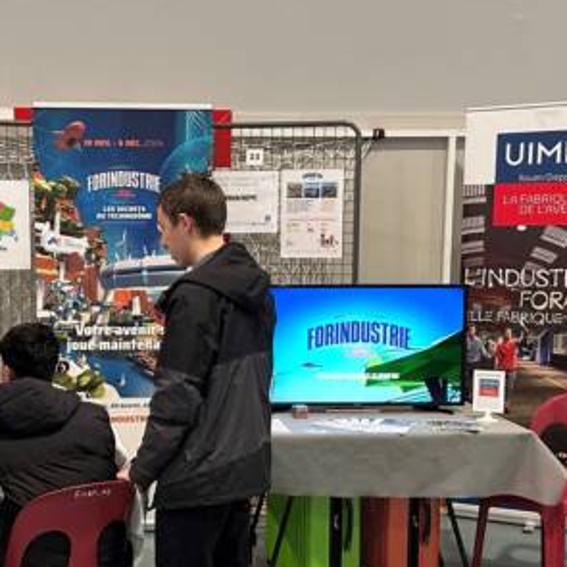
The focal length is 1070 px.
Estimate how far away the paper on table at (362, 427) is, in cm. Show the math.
Edge pixels: (312, 425), (411, 426)
True size: about 36.1 cm
Size in the image = sqrt((411 - 312)^2 + (426 - 425)^2) = 99 px
Depth = focal length * true size / size in the image = 1070 * 36.1 / 99 = 390.2 cm
